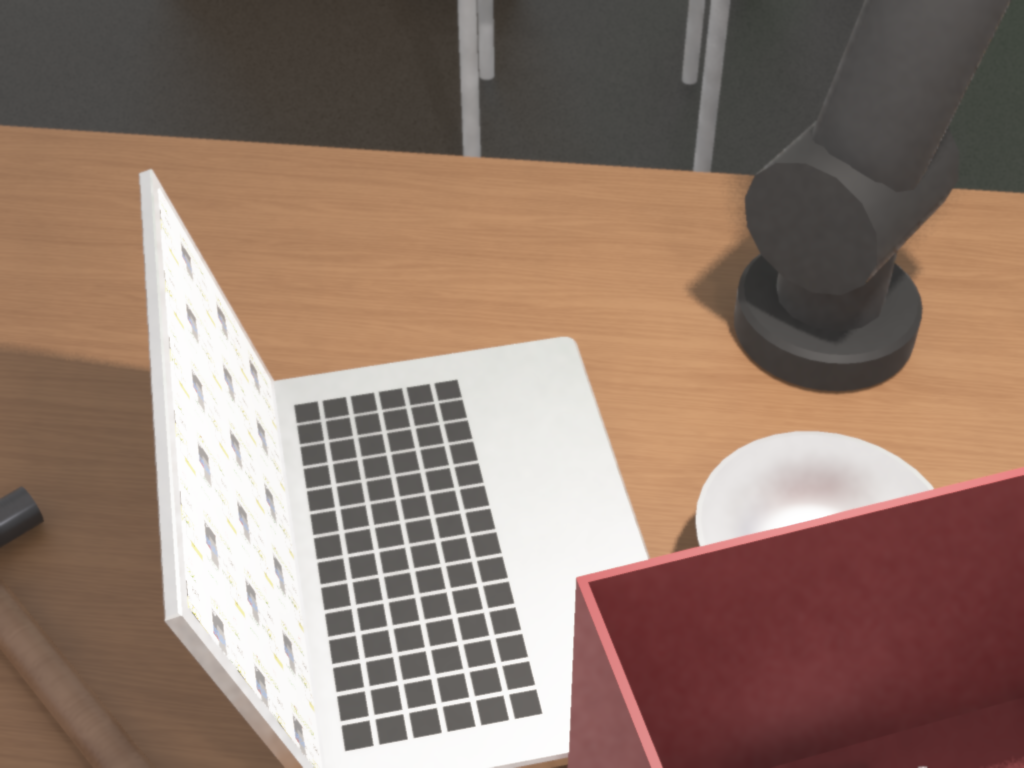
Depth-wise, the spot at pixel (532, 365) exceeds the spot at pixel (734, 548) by 36.6 centimetres.
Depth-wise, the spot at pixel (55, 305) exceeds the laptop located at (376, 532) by 16.1 centimetres.
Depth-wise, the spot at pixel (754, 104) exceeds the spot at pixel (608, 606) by 205.1 centimetres.
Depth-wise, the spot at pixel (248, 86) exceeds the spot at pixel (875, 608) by 203.1 centimetres.
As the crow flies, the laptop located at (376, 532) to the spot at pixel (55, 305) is 33.1 centimetres.
